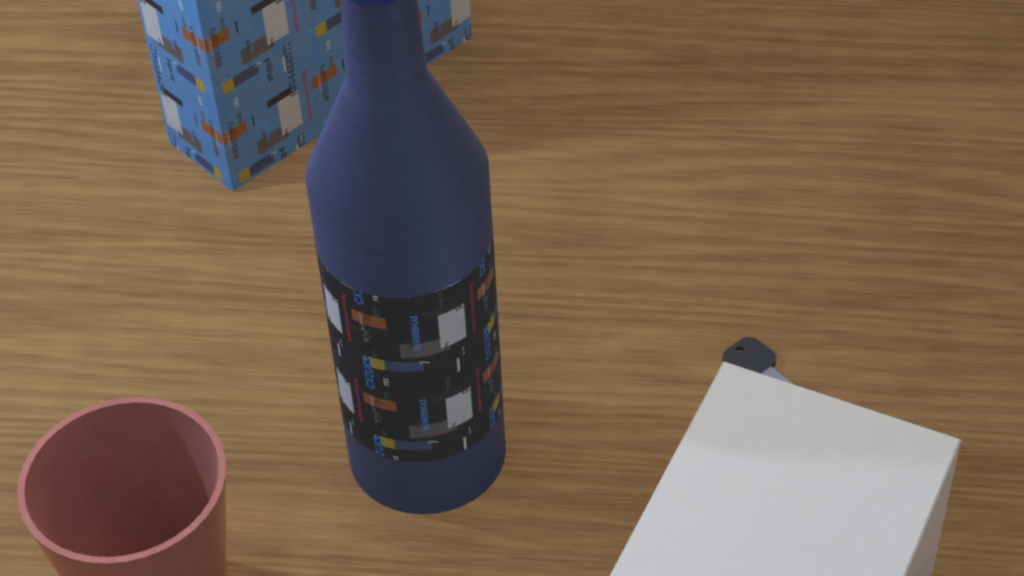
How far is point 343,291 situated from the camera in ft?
2.643

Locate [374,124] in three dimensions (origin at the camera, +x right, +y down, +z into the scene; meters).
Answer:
(-0.054, -0.064, 0.751)

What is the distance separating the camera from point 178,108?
41.36 inches

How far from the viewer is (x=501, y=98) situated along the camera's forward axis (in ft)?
3.623

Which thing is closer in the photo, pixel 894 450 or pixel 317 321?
pixel 894 450

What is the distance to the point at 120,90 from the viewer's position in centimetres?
112.1

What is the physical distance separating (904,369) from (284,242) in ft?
1.089

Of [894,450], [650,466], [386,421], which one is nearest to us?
[894,450]

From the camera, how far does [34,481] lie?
0.815m

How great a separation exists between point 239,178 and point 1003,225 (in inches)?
16.24

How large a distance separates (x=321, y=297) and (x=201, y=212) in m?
0.096

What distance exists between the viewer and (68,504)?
84.3 cm

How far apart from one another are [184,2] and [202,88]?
0.057m

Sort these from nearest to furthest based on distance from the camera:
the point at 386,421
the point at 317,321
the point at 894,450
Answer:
1. the point at 894,450
2. the point at 386,421
3. the point at 317,321

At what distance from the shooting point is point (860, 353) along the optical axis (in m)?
0.963

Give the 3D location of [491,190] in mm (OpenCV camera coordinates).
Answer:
(-11, -53, 1052)

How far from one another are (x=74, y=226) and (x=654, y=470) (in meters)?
0.352

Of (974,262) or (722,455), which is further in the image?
(974,262)

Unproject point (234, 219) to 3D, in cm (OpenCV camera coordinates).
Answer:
(-15.1, -3.7, 104.4)

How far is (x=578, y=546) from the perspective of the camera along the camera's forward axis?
2.917ft

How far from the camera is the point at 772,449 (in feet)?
2.621

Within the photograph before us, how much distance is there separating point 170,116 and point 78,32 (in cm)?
13.2

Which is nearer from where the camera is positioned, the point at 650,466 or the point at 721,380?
the point at 721,380
